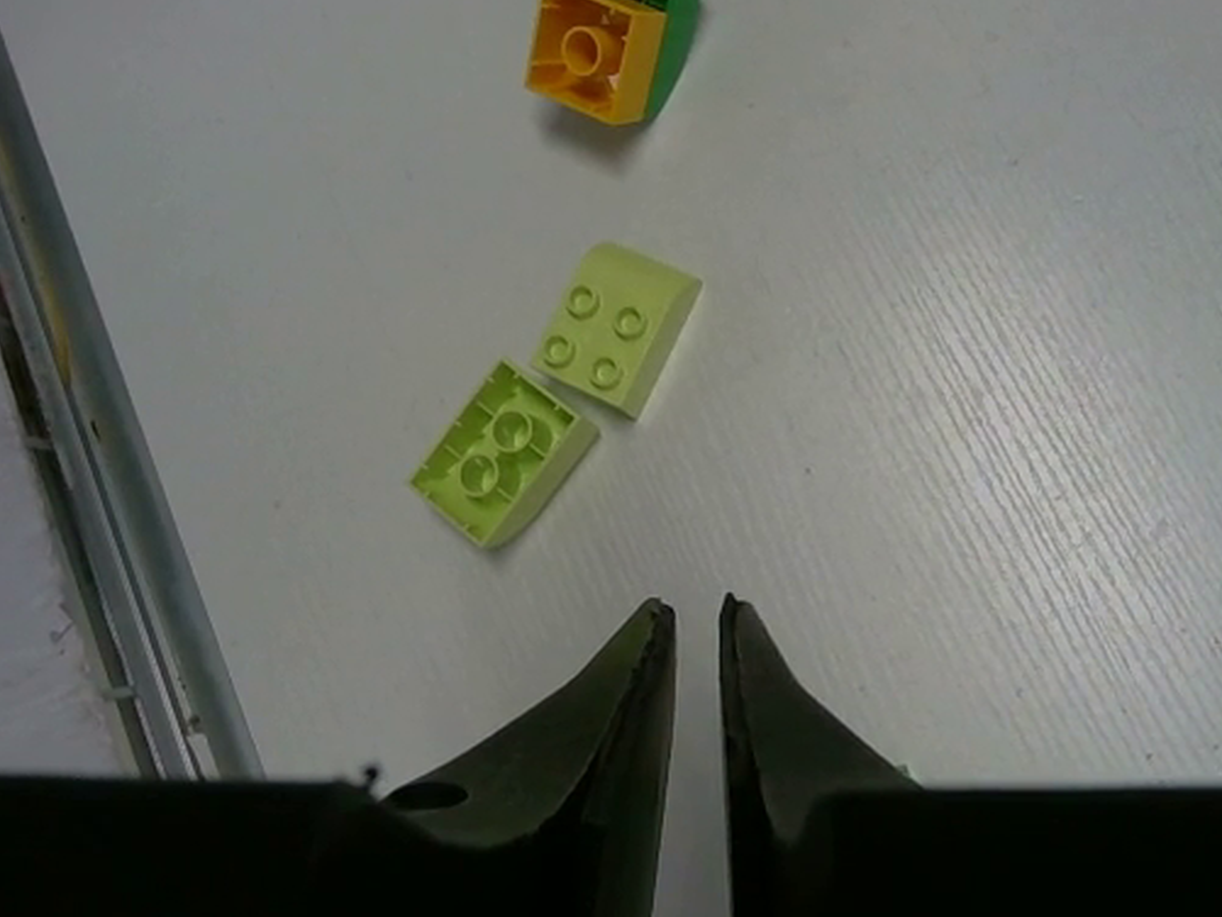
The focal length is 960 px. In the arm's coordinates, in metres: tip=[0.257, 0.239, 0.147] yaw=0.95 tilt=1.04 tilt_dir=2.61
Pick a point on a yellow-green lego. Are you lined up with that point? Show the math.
Yellow-green lego: at (510, 447)
Where the gripper would land if lowered vertically: (780, 639)
Gap right in the picture ≈ -0.081 m
Gap up in the picture ≈ 0.056 m
Picture right, in the arm's axes = (cos(yaw), sin(yaw)) = (cos(0.95), sin(0.95)) = (0.582, 0.813)
Picture up, in the arm's axes = (-sin(yaw), cos(yaw)) = (-0.813, 0.582)
Move = gap right · picture right + gap up · picture up = -0.081 · (0.582, 0.813) + 0.056 · (-0.813, 0.582) = (-0.093, -0.033) m
Goal = tip + move = (0.257, 0.239) + (-0.093, -0.033) = (0.164, 0.206) m
Distance to move = √((-0.093)² + (-0.033)²) = 0.099 m
Lined up (within 0.02 m)? 0.099 ≥ 0.02, so no
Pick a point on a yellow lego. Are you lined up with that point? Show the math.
Yellow lego: at (598, 37)
Where the gripper would land if lowered vertically: (780, 639)
Gap right in the picture ≈ -0.049 m
Gap up in the picture ≈ 0.169 m
Picture right, in the arm's axes = (cos(yaw), sin(yaw)) = (cos(0.95), sin(0.95)) = (0.582, 0.813)
Picture up, in the arm's axes = (-sin(yaw), cos(yaw)) = (-0.813, 0.582)
Move = gap right · picture right + gap up · picture up = -0.049 · (0.582, 0.813) + 0.169 · (-0.813, 0.582) = (-0.166, 0.059) m
Goal = tip + move = (0.257, 0.239) + (-0.166, 0.059) = (0.091, 0.298) m
Distance to move = √((-0.166)² + 0.059²) = 0.176 m
Lined up (within 0.02 m)? 0.176 ≥ 0.02, so no
